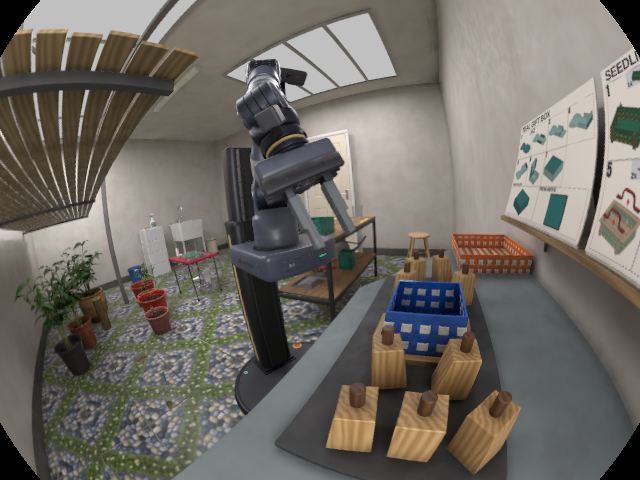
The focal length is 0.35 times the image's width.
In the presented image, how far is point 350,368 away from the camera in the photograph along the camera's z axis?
320 millimetres

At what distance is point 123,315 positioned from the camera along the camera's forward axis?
1.83 m

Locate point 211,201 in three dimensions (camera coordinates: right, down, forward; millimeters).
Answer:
(-2600, -923, 4836)

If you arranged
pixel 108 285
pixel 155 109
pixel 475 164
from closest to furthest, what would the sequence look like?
pixel 475 164
pixel 155 109
pixel 108 285

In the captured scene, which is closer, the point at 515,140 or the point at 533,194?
the point at 533,194

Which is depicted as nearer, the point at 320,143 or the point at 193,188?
the point at 320,143

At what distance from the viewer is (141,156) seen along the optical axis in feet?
10.32

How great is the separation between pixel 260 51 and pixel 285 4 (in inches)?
28.29

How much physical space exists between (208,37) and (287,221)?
6.956ft

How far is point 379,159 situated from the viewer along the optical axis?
10.413ft

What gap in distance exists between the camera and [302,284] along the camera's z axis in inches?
70.33

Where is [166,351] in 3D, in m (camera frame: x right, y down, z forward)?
(-1.247, 0.906, 1.342)

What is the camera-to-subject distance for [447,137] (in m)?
2.61

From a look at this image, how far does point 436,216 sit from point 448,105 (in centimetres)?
160.0

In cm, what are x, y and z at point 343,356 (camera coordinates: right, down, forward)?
(4.1, 20.5, 35.2)

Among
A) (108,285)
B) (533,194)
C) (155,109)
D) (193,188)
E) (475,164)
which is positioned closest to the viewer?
(533,194)

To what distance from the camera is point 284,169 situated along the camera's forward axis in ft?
0.86

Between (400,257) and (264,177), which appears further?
(400,257)

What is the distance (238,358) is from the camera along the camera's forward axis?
1349 mm

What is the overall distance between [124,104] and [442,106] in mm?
3563

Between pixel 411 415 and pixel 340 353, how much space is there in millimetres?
240

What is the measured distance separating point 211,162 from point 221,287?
3.50 meters

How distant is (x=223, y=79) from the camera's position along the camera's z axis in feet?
6.89
